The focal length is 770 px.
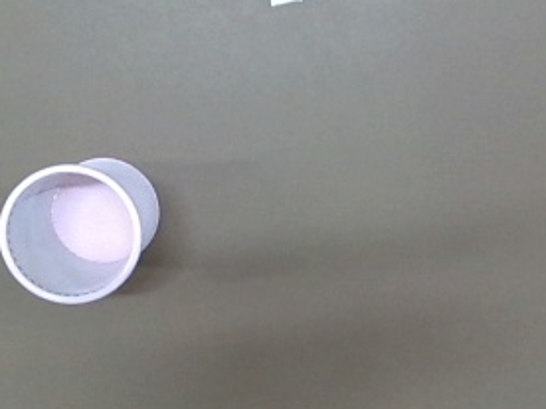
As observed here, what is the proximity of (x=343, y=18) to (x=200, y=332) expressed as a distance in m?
0.264

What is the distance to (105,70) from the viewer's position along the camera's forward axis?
57.4 centimetres

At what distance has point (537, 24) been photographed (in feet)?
1.841

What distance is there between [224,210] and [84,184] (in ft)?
0.343

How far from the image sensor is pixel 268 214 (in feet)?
1.934

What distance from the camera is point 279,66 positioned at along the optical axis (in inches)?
22.47

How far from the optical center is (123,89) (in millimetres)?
576

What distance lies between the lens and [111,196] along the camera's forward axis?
573 millimetres

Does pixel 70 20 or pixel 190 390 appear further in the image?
pixel 190 390

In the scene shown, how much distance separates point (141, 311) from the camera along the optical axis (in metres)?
0.604

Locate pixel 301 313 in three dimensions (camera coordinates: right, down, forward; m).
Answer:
(0.023, 0.084, 0.601)

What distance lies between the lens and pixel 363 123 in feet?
1.891

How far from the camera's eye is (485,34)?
0.563m

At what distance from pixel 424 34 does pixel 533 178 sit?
0.140 meters

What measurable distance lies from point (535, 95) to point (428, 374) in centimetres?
23.3

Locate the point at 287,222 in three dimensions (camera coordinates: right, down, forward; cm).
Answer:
(1.2, 1.3, 59.0)

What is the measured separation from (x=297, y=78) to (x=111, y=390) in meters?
0.282

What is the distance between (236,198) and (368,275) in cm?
11.8

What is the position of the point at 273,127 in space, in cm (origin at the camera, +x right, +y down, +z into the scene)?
(0.1, -5.9, 57.8)

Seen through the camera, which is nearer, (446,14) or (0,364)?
(446,14)

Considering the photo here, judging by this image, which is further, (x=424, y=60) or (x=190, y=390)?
(x=190, y=390)
